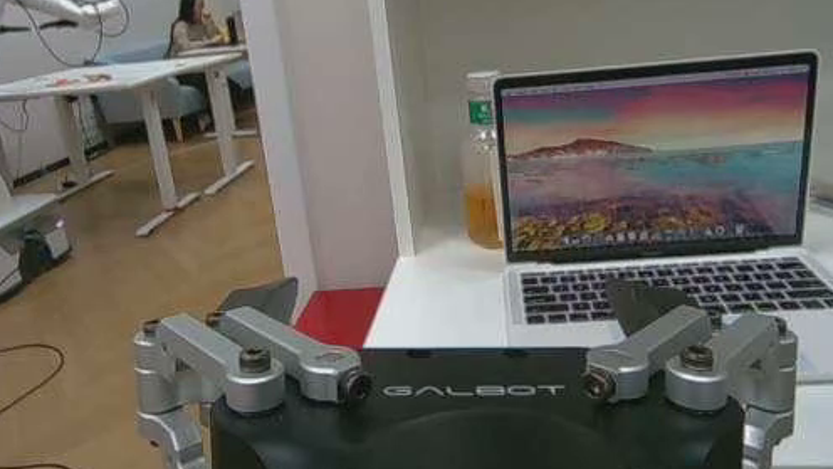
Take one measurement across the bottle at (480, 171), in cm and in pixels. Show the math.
Real span ≈ 20.4 cm
Opposite edges: (479, 73), (482, 246)
Span in the image = sqrt((482 - 479)^2 + (246 - 73)^2) = 173 px
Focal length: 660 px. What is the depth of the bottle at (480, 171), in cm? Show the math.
Distance from the camera = focal length * real span / span in the image = 660 * 20.4 / 173 = 77.8 cm
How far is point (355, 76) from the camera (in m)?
0.986
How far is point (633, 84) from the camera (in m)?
0.627
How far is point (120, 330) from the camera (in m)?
2.285
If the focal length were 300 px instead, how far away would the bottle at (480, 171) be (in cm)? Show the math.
Distance from the camera = focal length * real span / span in the image = 300 * 20.4 / 173 = 35.4 cm
